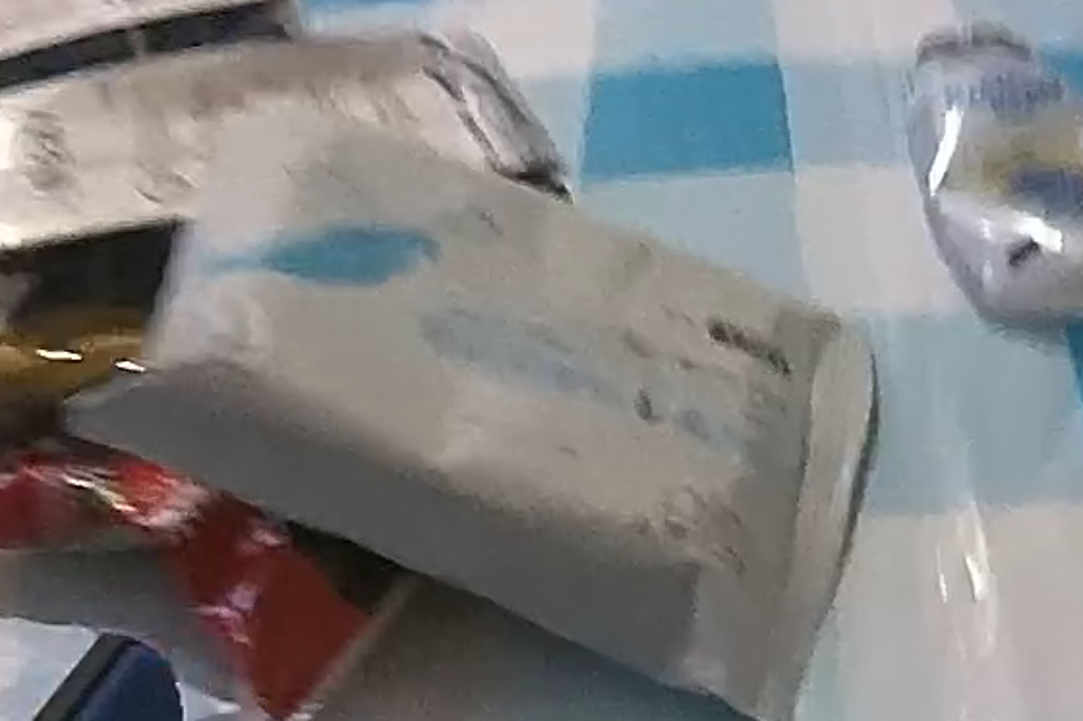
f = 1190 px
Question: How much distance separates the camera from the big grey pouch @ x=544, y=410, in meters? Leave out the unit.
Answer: 0.201

